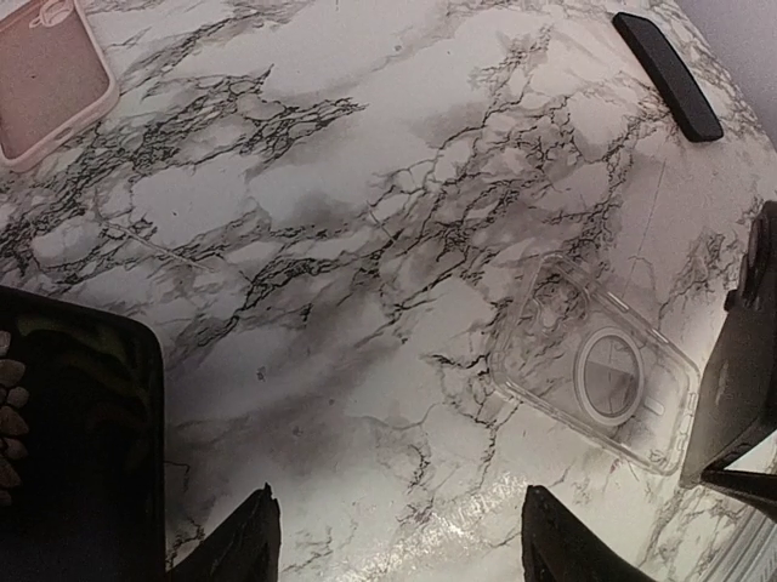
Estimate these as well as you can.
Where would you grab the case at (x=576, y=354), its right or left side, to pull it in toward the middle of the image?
Left

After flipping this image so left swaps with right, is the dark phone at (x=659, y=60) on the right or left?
Left

